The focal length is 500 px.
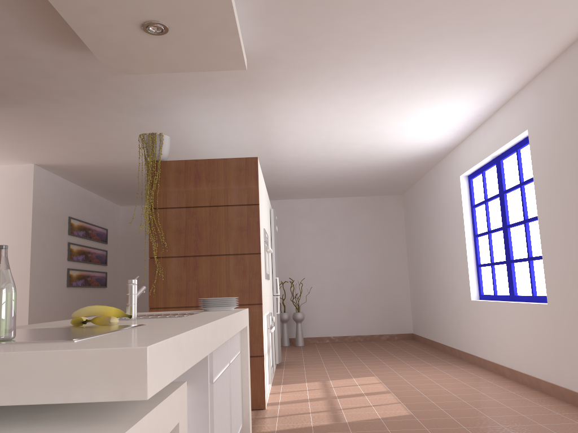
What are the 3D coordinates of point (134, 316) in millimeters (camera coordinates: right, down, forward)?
(-657, 424, 2131)

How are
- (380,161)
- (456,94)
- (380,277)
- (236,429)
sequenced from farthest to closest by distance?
(380,277), (380,161), (456,94), (236,429)

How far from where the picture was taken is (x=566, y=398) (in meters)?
3.69

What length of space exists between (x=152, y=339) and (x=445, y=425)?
105 inches

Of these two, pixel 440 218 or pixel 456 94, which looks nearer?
pixel 456 94

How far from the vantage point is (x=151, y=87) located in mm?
3874

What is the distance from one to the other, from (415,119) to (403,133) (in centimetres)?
45

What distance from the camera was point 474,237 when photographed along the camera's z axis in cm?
571

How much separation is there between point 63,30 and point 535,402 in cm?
412

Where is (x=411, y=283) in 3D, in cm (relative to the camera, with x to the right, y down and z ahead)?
(207, 114, 845)

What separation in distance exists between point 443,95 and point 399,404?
2.56m

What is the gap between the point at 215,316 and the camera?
7.01ft

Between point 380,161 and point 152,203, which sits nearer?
point 152,203

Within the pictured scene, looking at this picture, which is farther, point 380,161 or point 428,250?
point 428,250

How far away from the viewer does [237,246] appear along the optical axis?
4.02 m

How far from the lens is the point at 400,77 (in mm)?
3882

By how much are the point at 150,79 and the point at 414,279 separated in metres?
5.85

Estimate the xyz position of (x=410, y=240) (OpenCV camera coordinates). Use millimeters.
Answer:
(2042, 403, 8402)

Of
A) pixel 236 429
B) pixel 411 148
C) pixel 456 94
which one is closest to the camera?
pixel 236 429

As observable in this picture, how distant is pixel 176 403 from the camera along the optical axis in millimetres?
1335

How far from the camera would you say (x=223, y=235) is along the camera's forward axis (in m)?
4.04

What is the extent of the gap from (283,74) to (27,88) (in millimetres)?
1946

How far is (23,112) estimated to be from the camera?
4289 millimetres
